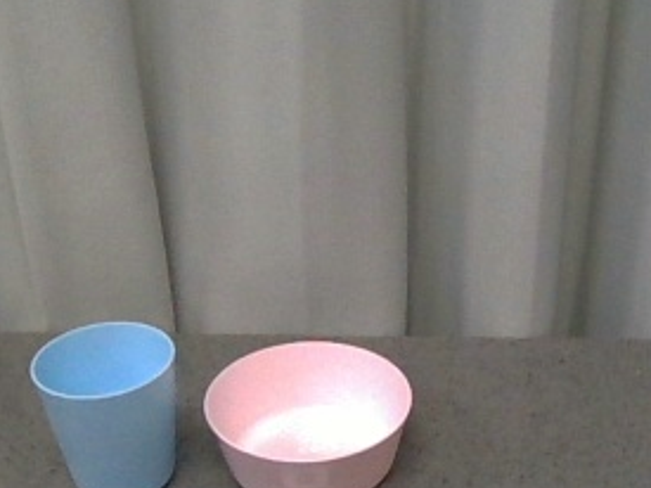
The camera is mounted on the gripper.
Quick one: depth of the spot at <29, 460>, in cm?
56.9 cm.
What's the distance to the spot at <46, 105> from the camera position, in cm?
61.8 cm.
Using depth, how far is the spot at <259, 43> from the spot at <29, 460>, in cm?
29.3 cm.
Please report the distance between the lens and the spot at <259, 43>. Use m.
0.606 m.
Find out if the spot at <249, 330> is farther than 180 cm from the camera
No.
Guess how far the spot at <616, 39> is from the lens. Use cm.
63.4 cm.
